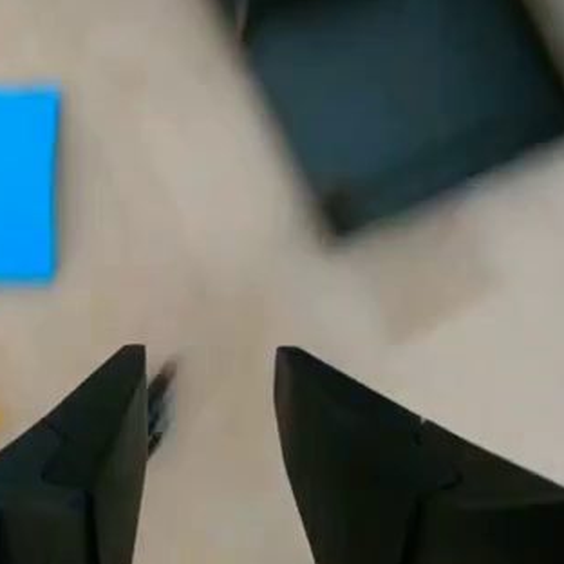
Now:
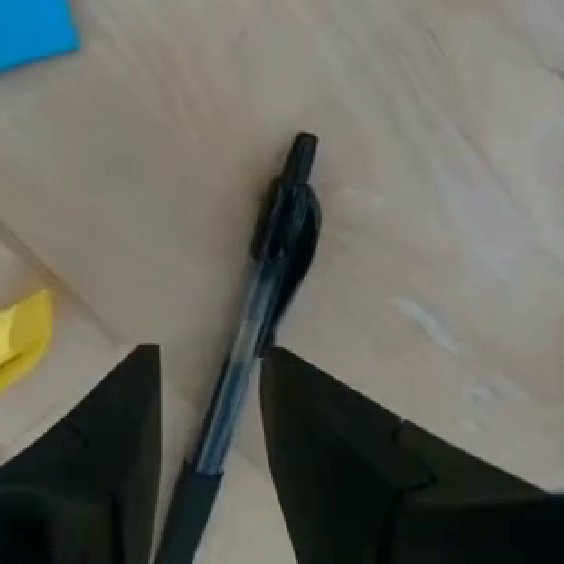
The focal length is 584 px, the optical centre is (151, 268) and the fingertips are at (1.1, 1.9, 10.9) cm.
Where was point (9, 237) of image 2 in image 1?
out of view
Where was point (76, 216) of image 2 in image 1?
[28, 376]
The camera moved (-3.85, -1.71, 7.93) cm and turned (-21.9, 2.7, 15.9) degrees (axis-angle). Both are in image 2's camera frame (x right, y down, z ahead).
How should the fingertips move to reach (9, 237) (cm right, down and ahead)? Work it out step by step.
Match in image 1: out of view, so can't triangulate
Depth ≈ 14.2 cm
Right of the camera = (x - centre x) * depth / focal length = (9 - 151) * 14.2 / 584 = -3.5 cm
Down from the camera = (y - centre y) * depth / focal length = (237 - 268) * 14.2 / 584 = -0.8 cm
Offset = (right, down, depth) - fingertips = (-3.5, -0.8, 14.2) - (1.1, 1.9, 10.9) = (-4.6, -2.7, 3.3) cm
Between the fingers? no
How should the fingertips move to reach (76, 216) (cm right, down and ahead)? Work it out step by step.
Match in image 1: (28, 376)
Lens distortion: small
Corrected for the turn = (28, 376) rotated by (21.9, -2.7, -15.9) degrees = (3, 187)
Parallax in x = 3 - 76 = -73 px
Pixels from centre = 3 - 151 = -148 px
Depth = (focal length * move right - pixels from centre * move ahead) / parallax = (584 * (-3.85) - (-148) * 7.93) / (-73) = (-2248.4 - (-1173.64)) / (-73) = -1074.76 / (-73) = 14.7 cm
Right of the camera = (x - centre x) * depth / focal length = (76 - 151) * 14.7 / 584 = -1.9 cm
Down from the camera = (y - centre y) * depth / focal length = (216 - 268) * 14.7 / 584 = -1.3 cm
Offset = (right, down, depth) - fingertips = (-1.9, -1.3, 14.7) - (1.1, 1.9, 10.9) = (-3.0, -3.2, 3.8) cm
Between the fingers? no
